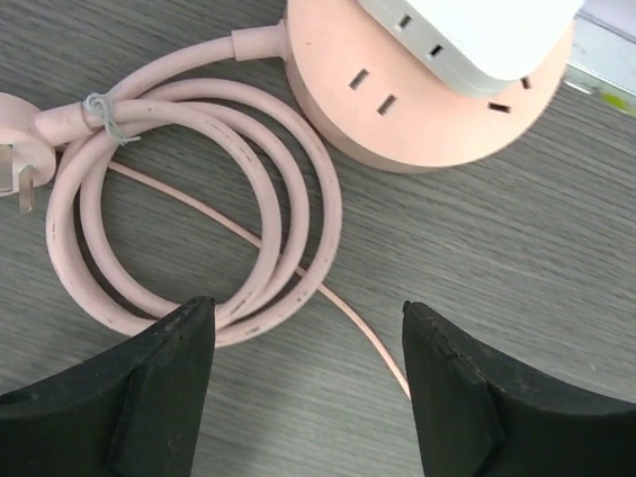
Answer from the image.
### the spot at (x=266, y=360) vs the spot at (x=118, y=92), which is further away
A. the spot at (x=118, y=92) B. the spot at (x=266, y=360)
B

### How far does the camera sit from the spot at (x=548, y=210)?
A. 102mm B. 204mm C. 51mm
B

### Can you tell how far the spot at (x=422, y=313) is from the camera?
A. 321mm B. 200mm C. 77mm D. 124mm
D

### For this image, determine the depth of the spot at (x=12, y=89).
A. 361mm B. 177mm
B

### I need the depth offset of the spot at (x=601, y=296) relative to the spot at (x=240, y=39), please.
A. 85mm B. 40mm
B

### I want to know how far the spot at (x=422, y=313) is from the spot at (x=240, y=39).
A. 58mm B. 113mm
B

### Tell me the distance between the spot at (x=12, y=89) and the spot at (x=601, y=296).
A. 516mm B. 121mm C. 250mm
C

